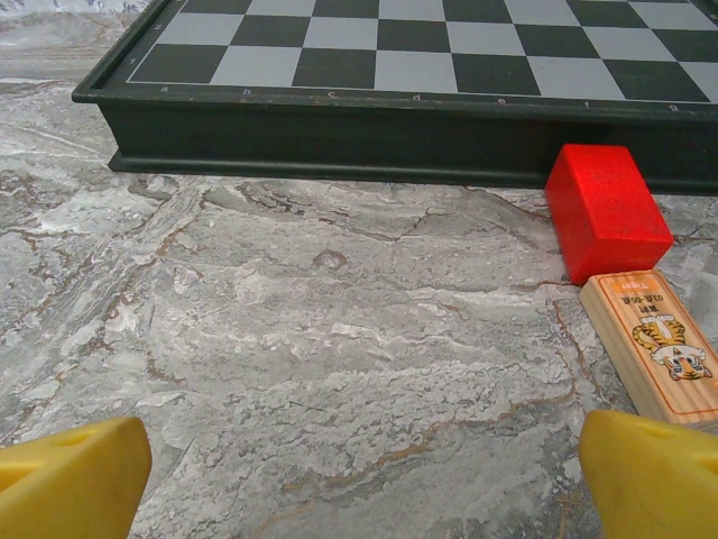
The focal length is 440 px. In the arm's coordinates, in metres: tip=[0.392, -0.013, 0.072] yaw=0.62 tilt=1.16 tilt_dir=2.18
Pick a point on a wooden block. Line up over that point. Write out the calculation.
Wooden block: at (656, 344)
Where the gripper would land: (363, 501)
Offset right in the picture: about 0.105 m
Offset up in the picture: about 0.045 m
Picture right, in the arm's axes = (cos(yaw), sin(yaw)) = (cos(0.62), sin(0.62)) = (0.814, 0.581)
Picture up, in the arm's axes = (-sin(yaw), cos(yaw)) = (-0.581, 0.814)
Move = offset right * picture right + offset up * picture up = 0.105 * (0.814, 0.581) + 0.045 * (-0.581, 0.814) = (0.059, 0.098) m
Goal = tip + move = (0.392, -0.013) + (0.059, 0.098) = (0.451, 0.085) m
Length of the move = sqrt(0.059^2 + 0.098^2) = 0.114 m
Lined up before the move (within 0.02 m)? 0.114 >= 0.02, so no
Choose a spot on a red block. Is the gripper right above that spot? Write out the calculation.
Red block: at (606, 208)
Where the gripper would land: (363, 501)
Offset right in the picture: about 0.100 m
Offset up in the picture: about 0.098 m
Picture right, in the arm's axes = (cos(yaw), sin(yaw)) = (cos(0.62), sin(0.62)) = (0.814, 0.581)
Picture up, in the arm's axes = (-sin(yaw), cos(yaw)) = (-0.581, 0.814)
Move = offset right * picture right + offset up * picture up = 0.100 * (0.814, 0.581) + 0.098 * (-0.581, 0.814) = (0.024, 0.138) m
Goal = tip + move = (0.392, -0.013) + (0.024, 0.138) = (0.416, 0.125) m
Length of the move = sqrt(0.024^2 + 0.138^2) = 0.140 m
Lined up (within 0.02 m)? 0.140 >= 0.02, so no
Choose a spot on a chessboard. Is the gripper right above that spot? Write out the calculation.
Chessboard: at (336, 129)
Where the gripper would land: (363, 501)
Offset right in the picture: about -0.011 m
Offset up in the picture: about 0.154 m
Picture right, in the arm's axes = (cos(yaw), sin(yaw)) = (cos(0.62), sin(0.62)) = (0.814, 0.581)
Picture up, in the arm's axes = (-sin(yaw), cos(yaw)) = (-0.581, 0.814)
Move = offset right * picture right + offset up * picture up = -0.011 * (0.814, 0.581) + 0.154 * (-0.581, 0.814) = (-0.098, 0.119) m
Goal = tip + move = (0.392, -0.013) + (-0.098, 0.119) = (0.294, 0.106) m
Length of the move = sqrt((-0.098)^2 + 0.119^2) = 0.154 m
Lined up (within 0.02 m)? 0.154 >= 0.02, so no
